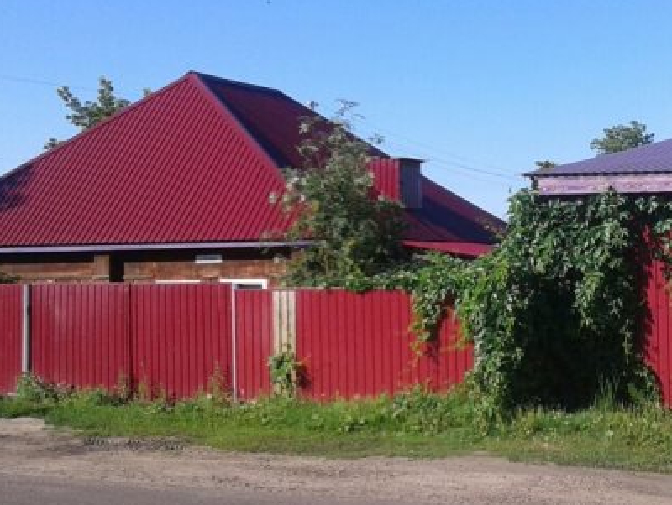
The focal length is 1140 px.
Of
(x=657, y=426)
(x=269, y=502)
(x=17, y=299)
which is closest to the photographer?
(x=269, y=502)

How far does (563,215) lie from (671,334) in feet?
6.69

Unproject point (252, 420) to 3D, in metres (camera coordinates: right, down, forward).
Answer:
(-1.10, 2.22, 15.09)

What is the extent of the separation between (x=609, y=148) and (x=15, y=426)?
1915 inches

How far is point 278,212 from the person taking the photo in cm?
2281

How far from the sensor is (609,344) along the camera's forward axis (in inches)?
561

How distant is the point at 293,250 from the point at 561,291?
700 centimetres

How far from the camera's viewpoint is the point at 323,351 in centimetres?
1589

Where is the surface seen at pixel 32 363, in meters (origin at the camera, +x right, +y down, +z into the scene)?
(-4.90, 1.80, 18.67)

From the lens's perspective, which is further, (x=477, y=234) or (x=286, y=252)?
(x=477, y=234)

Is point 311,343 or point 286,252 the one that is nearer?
point 311,343

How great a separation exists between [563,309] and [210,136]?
13.8 m

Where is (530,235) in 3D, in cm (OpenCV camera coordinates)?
(252, -22, 1464)

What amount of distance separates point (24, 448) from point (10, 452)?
242 millimetres

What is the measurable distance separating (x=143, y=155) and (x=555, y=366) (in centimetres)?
1513

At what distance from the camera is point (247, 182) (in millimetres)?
24497

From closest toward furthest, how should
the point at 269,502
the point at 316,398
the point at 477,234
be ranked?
the point at 269,502 → the point at 316,398 → the point at 477,234

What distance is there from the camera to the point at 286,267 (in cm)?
1829

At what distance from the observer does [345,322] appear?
15711 millimetres

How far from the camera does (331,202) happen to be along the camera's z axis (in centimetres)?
1819

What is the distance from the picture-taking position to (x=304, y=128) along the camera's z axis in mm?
20200

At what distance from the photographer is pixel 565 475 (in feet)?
34.9

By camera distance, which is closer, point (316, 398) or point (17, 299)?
point (316, 398)
